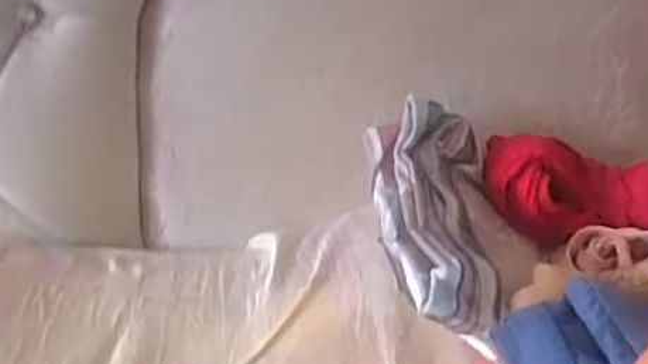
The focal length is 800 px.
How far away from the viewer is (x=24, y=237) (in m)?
0.787

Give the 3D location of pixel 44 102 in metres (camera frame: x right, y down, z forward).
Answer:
(-0.266, -0.076, 0.766)

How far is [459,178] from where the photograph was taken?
738 mm

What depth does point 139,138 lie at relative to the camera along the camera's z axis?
810 millimetres

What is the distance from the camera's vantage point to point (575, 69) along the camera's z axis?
810mm

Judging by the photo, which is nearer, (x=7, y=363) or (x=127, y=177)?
(x=7, y=363)

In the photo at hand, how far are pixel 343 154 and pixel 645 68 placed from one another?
35.2cm

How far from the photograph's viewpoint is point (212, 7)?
2.435 ft

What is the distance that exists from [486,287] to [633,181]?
24.7cm

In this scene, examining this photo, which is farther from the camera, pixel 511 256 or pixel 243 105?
pixel 243 105

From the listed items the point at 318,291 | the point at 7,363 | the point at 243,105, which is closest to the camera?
the point at 7,363

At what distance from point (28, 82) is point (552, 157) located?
19.54 inches

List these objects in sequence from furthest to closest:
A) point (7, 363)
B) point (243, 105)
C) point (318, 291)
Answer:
1. point (243, 105)
2. point (318, 291)
3. point (7, 363)

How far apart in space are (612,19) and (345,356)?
429 mm

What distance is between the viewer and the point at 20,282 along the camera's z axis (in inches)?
29.12

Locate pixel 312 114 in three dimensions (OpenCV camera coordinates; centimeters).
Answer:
(-1.1, -6.8, 80.6)

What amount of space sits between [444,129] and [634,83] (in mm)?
283

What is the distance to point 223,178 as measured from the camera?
851 millimetres

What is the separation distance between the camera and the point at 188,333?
712 mm

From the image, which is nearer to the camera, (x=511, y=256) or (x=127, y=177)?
(x=511, y=256)

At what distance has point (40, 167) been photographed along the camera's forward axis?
2.569 ft

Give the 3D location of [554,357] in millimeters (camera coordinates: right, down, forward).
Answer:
(157, 120, 539)

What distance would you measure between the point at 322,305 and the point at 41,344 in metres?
0.239
